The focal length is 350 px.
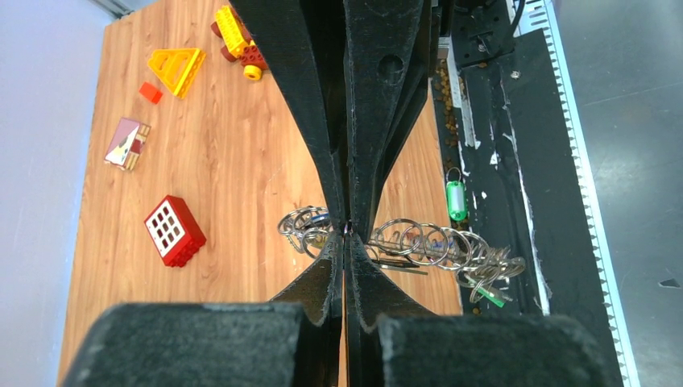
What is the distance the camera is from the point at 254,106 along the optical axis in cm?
56.3

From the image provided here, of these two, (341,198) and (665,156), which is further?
(665,156)

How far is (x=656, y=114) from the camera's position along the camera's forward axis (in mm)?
349

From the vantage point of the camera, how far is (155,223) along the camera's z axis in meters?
0.547

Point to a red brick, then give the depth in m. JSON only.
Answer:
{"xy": [174, 230], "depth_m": 0.529}

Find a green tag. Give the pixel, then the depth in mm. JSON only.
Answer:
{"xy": [456, 199], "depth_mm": 416}

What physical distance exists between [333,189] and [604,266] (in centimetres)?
33.5

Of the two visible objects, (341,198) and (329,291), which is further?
(341,198)

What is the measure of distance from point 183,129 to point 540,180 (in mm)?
566

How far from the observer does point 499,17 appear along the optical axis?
1.414 ft

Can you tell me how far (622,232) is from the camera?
1.113ft

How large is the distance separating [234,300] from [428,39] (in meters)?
0.468

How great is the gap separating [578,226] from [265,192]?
1.302 ft

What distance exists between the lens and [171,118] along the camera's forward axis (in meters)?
0.637

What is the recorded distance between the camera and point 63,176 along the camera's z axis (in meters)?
0.674

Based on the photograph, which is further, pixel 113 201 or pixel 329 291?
pixel 113 201

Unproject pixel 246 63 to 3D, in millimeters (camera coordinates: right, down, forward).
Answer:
(-164, -214, 558)

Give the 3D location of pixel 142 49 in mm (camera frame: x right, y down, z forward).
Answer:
(-429, -307, 720)

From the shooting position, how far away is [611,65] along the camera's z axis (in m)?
0.375
